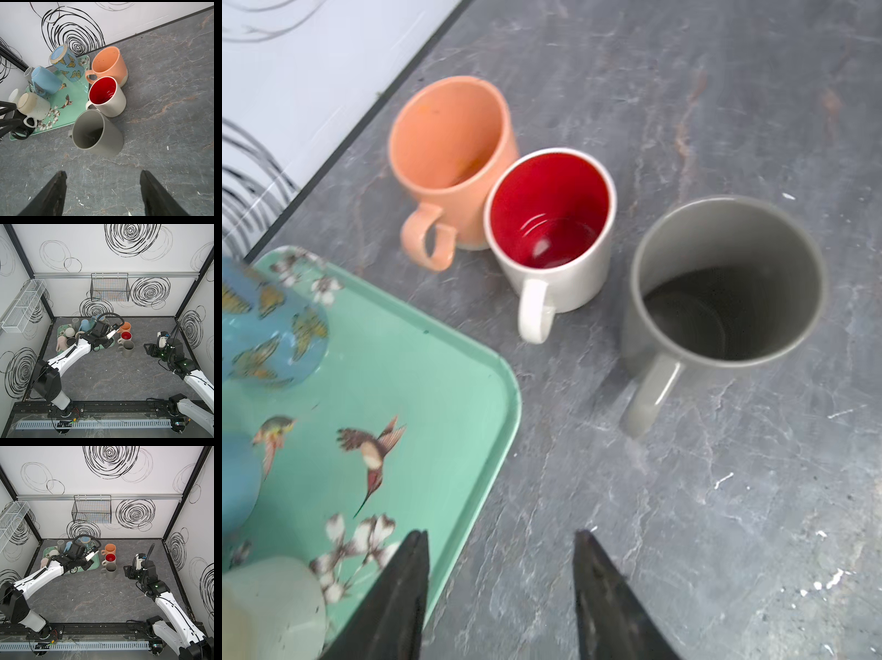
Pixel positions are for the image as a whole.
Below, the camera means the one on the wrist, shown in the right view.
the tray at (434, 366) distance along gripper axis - 20.7 cm.
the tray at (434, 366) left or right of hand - Left.
